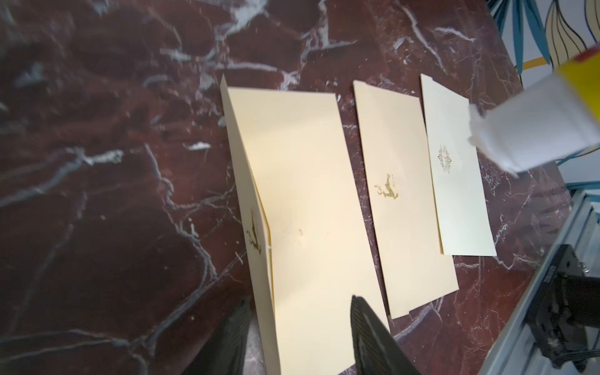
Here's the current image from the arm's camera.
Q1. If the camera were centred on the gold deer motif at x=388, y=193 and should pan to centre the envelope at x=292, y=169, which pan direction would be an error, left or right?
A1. Right

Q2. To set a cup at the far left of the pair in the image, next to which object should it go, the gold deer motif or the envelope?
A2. The envelope

